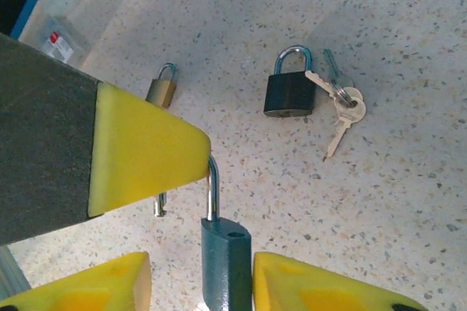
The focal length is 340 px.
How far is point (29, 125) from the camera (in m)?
0.084
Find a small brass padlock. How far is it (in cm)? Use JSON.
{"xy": [163, 89], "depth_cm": 30.2}
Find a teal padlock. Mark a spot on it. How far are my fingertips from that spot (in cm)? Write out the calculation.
Where the fingertips would meet: at (201, 269), depth ~ 9.3 cm
Teal padlock: at (226, 266), depth ~ 8.6 cm
Ahead = object depth - fingertip depth = 8.6 - 9.3 = -0.7 cm
Right of the fingertips ~ 0.6 cm
Down from the fingertips ~ -0.4 cm
Distance = sqrt(ahead**2 + right**2 + down**2) = sqrt((-0.7)**2 + 0.6**2 + (-0.4)**2) = 1.0 cm
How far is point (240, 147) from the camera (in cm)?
24.9
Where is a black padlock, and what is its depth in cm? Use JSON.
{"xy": [289, 91], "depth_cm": 22.4}
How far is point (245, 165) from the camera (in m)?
0.242
